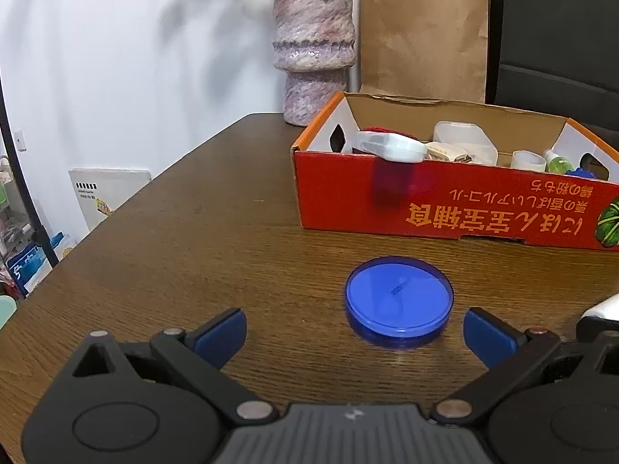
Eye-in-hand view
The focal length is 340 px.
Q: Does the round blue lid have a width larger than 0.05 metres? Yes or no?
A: Yes
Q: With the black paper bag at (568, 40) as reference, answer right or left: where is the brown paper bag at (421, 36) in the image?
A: Left
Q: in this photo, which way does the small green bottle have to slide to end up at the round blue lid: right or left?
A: Left
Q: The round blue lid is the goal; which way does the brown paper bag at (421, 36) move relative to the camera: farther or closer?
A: Closer
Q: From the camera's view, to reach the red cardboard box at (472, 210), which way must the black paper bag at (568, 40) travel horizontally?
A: Left
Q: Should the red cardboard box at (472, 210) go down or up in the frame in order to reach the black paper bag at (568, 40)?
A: Up
